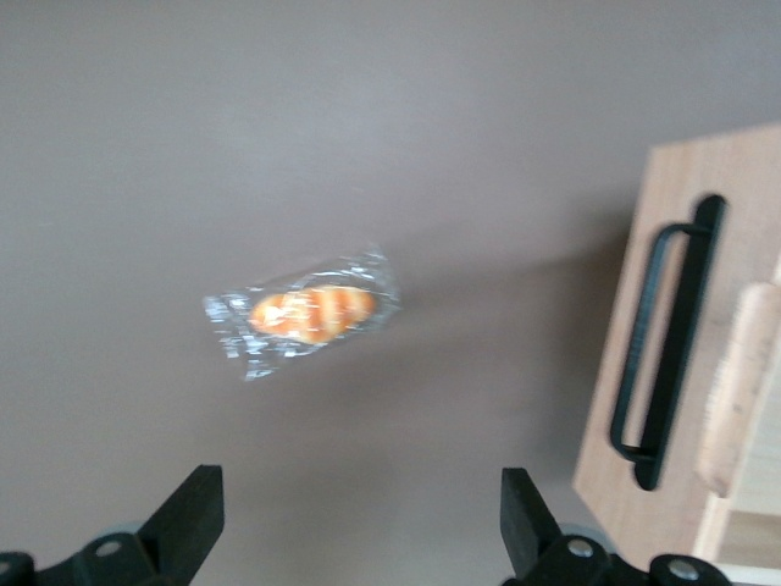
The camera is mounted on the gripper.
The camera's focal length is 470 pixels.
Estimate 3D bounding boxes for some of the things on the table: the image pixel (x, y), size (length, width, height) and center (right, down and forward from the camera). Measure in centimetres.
plastic wrapped bread: [266, 326]; [20.2, 9.8, 3.2]; [-9.1, 2.3, 51.5] cm

